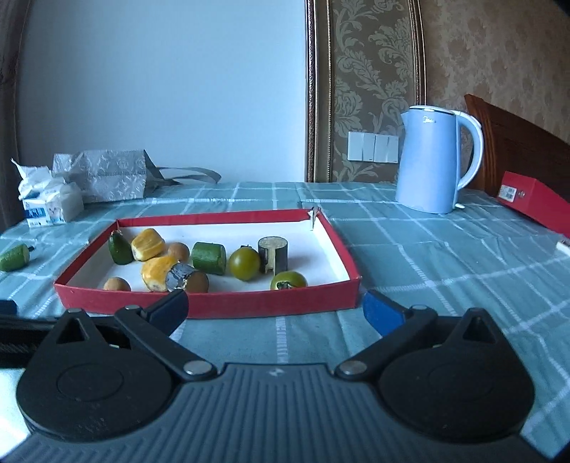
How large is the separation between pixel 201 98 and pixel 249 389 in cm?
85.7

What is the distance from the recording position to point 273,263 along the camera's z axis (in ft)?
0.96

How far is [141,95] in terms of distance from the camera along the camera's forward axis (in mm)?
734

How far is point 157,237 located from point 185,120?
22.71 inches

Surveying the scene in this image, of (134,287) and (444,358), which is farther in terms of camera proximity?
(134,287)

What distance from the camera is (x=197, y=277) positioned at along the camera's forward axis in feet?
0.81

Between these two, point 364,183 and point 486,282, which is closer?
point 486,282

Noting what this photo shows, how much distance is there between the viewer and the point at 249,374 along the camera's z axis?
55 millimetres

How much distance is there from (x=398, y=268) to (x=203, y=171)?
548mm

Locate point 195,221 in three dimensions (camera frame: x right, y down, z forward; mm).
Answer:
(-121, -8, 392)

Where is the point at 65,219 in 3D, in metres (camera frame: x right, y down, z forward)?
(-0.451, -0.016, 0.443)

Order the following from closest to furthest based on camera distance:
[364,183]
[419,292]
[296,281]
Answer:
1. [296,281]
2. [419,292]
3. [364,183]

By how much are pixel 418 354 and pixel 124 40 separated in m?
1.07

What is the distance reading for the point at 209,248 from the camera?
0.29 meters

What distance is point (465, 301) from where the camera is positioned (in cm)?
23.7

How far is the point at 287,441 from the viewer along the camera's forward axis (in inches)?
1.42

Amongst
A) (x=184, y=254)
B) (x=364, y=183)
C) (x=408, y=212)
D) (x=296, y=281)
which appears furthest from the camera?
(x=364, y=183)

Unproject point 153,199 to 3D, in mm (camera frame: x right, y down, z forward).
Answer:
(-278, -61, 563)

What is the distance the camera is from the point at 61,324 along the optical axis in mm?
63

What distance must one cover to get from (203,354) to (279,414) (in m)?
0.17

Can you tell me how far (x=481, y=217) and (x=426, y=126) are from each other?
0.25 metres

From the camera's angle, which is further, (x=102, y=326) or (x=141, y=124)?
(x=141, y=124)

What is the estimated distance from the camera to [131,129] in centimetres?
77.5
